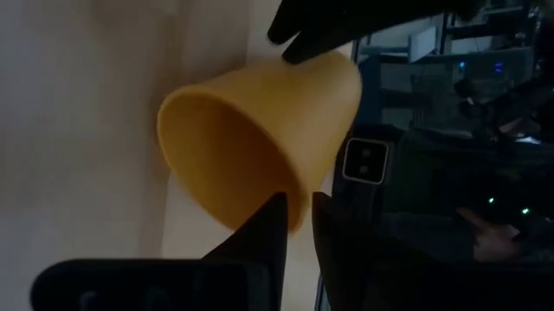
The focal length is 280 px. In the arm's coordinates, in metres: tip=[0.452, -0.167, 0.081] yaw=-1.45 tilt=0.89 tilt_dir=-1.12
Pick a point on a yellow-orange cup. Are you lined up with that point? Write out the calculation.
Yellow-orange cup: pixel (248, 155)
Where the gripper would land, going straight down: (204, 186)
Gap right in the picture ≈ 0.029 m
Gap up in the picture ≈ 0.016 m
Picture right, in the arm's axes = (cos(yaw), sin(yaw)) = (cos(-1.45), sin(-1.45)) = (0.121, -0.993)
Picture up, in the arm's axes = (-sin(yaw), cos(yaw)) = (0.993, 0.121)
Move = gap right × picture right + gap up × picture up = 0.029 × (0.121, -0.993) + 0.016 × (0.993, 0.121) = (0.019, -0.027) m
New position = tip + move = (0.452, -0.167) + (0.019, -0.027) = (0.471, -0.194) m
Length of the move = √(0.019² + (-0.027)²) = 0.033 m
Lined up (within 0.02 m)? 0.033 ≥ 0.02, so no
